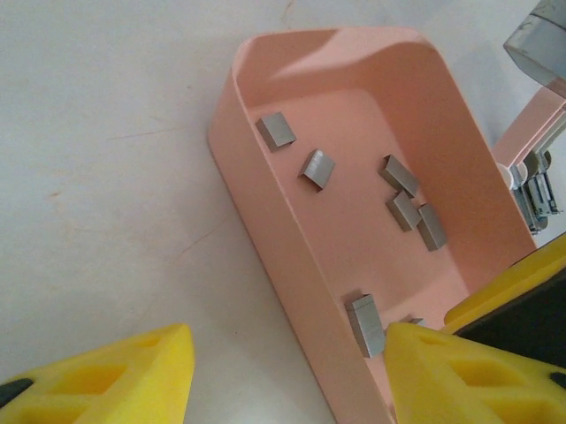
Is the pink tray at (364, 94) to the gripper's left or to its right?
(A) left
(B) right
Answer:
B
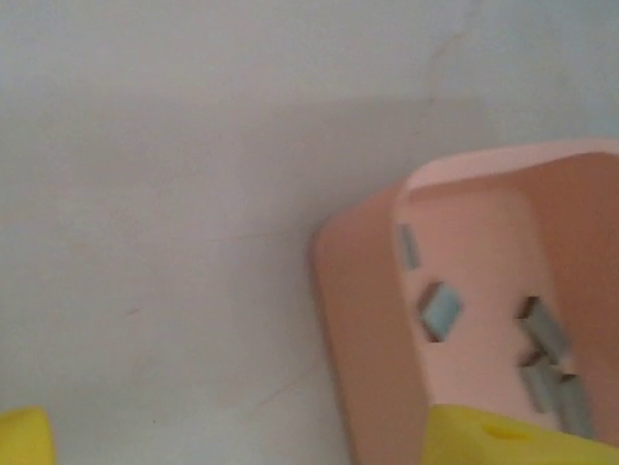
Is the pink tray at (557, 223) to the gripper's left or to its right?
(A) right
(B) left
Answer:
A
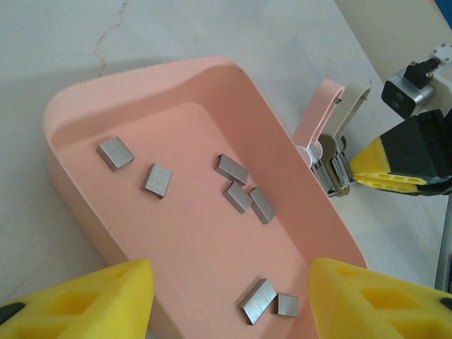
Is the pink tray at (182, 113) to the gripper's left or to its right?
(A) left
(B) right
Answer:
A
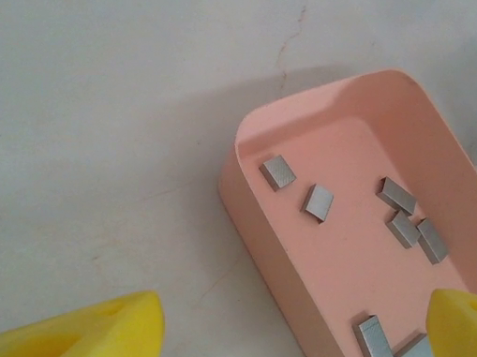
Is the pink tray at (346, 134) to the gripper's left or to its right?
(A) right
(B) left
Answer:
A
